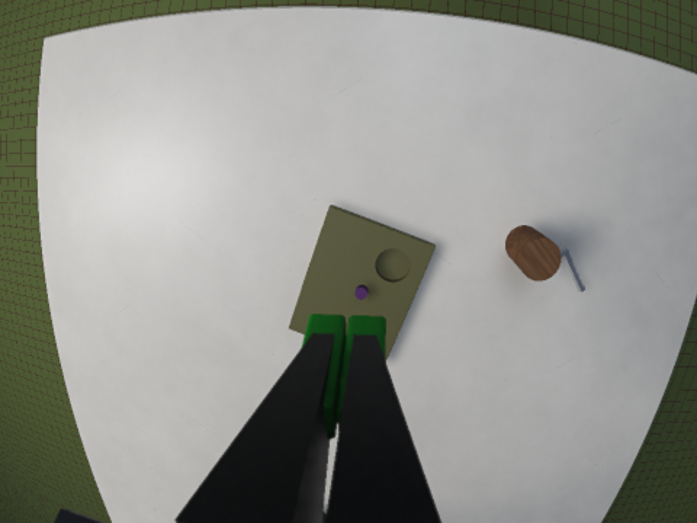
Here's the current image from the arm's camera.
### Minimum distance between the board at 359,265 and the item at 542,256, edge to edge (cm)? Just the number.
4.9

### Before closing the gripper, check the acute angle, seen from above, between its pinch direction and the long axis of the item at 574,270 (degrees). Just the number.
56

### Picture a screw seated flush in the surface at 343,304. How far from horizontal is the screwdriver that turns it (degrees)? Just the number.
90

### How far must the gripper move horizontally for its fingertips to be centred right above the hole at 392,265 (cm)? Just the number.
3.1

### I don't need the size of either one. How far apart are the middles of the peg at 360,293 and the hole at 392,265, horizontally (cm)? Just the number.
2.8

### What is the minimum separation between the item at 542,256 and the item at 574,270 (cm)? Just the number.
0.7

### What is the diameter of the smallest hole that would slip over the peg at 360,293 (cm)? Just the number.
0.9

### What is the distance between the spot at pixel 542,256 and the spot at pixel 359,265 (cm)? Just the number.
12.2

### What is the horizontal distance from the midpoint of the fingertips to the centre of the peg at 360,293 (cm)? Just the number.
5.2

